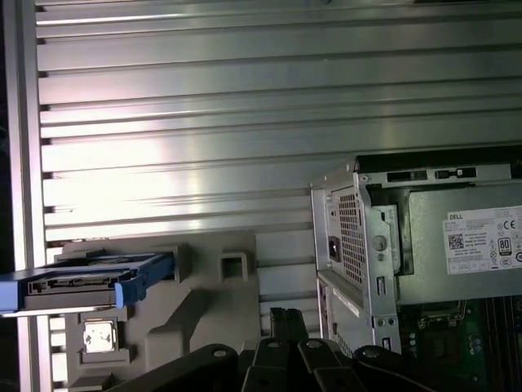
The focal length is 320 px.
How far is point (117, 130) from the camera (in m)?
0.376
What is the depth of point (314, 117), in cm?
38.1
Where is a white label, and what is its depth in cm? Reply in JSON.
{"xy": [483, 238], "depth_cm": 22.0}
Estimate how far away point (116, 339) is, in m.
0.347
